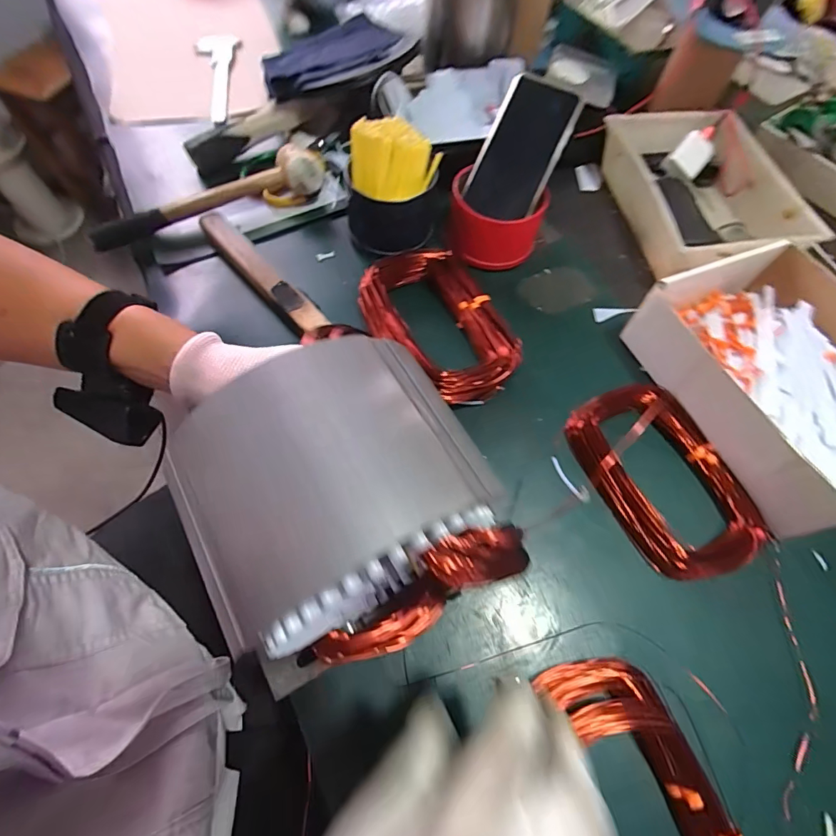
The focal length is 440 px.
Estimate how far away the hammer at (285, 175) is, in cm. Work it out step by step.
Opposite edges: (90, 233), (325, 171)
Real size across the line of sight: about 27.4 cm
Size in pixels = sqrt((325 - 90)^2 + (233 - 171)^2) = 243 px
Distance = focal length * real size / size in pixels = 440 * 27.4 / 243 = 49.6 cm
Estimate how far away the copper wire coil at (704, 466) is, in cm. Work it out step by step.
Opposite edges: (602, 394), (730, 572)
Real size across the line of sight: about 19.4 cm
Size in pixels = sqrt((730 - 602)^2 + (572 - 394)^2) = 219 px
Distance = focal length * real size / size in pixels = 440 * 19.4 / 219 = 39.0 cm
